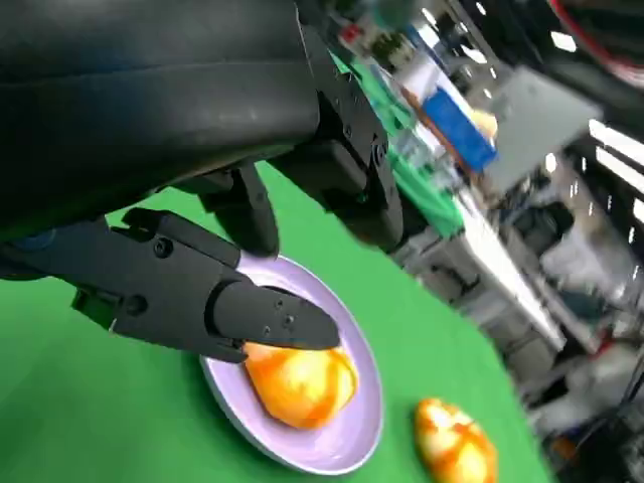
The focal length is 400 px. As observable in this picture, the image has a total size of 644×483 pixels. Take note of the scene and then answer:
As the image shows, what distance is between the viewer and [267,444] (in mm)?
245

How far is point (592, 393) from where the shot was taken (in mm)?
2031

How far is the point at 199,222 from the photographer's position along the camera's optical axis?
0.372m

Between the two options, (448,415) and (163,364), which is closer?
(163,364)

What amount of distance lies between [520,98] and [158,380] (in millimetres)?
1521

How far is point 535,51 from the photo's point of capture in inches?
205.85

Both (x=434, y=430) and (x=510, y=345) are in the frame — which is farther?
(x=510, y=345)

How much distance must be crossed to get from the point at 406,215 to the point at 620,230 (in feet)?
14.269

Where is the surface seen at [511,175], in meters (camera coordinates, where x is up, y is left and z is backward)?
(0.224, -0.609, -1.306)

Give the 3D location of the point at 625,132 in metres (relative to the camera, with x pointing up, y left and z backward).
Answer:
(1.235, -3.306, -4.348)

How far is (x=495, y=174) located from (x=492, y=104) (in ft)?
0.999

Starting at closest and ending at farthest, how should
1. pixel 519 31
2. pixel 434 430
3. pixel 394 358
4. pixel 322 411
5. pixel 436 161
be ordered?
pixel 322 411
pixel 434 430
pixel 394 358
pixel 436 161
pixel 519 31

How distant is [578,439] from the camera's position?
2.016 metres

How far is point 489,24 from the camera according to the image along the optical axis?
5.205 meters

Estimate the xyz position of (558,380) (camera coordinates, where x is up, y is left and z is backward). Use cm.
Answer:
(-81.6, -136.2, -231.1)

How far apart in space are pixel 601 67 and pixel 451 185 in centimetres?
522.8

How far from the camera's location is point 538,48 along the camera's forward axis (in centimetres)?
520.8

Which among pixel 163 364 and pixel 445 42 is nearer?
pixel 163 364

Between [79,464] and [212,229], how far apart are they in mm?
227

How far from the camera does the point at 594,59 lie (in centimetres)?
492.7

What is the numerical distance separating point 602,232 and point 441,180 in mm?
4267

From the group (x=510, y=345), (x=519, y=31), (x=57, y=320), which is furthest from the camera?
(x=519, y=31)

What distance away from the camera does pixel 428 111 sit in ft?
3.208
